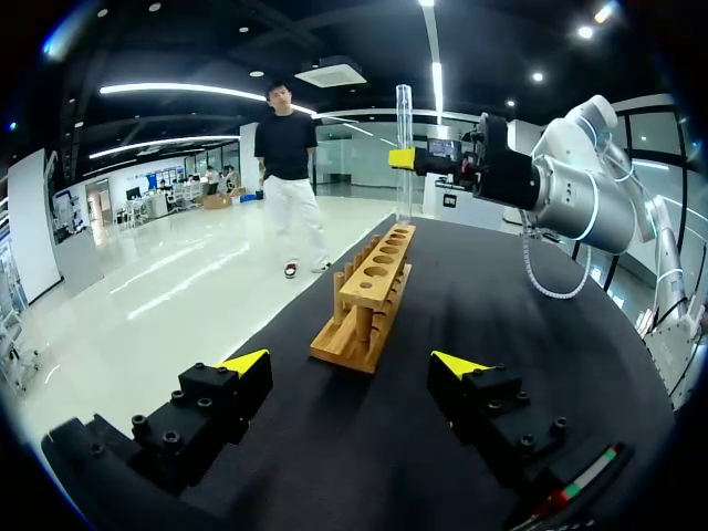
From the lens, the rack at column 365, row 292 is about 0.191 meters away.
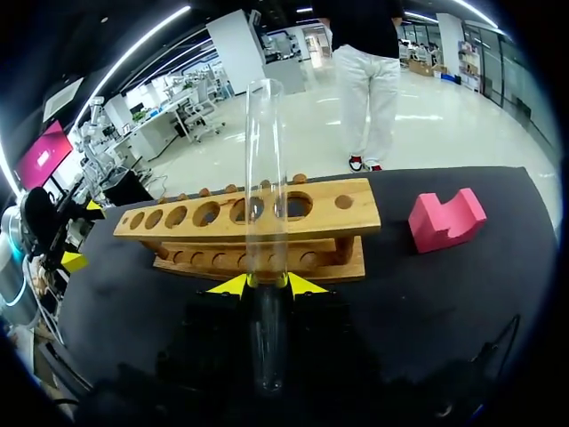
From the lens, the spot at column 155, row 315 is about 0.164 meters away.
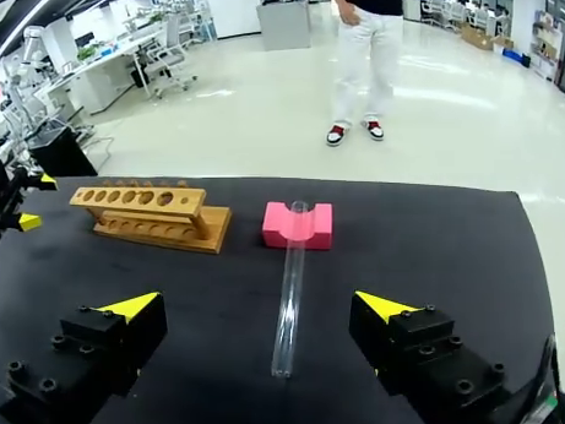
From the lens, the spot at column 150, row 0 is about 3.747 meters away.
